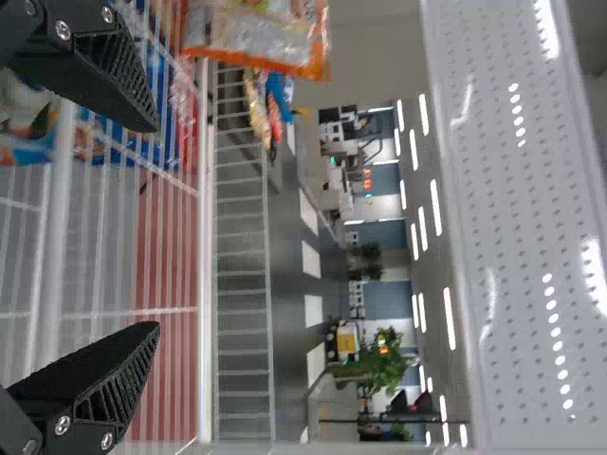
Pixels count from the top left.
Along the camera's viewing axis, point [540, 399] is 0.42 m out.
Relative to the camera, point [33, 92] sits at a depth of 0.46 m.
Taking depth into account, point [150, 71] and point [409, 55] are 1.88 m apart.
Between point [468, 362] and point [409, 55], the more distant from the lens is point [409, 55].
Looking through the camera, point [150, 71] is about 0.51 m away.
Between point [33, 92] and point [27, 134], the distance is 0.05 m.
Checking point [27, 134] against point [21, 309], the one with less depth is point [27, 134].
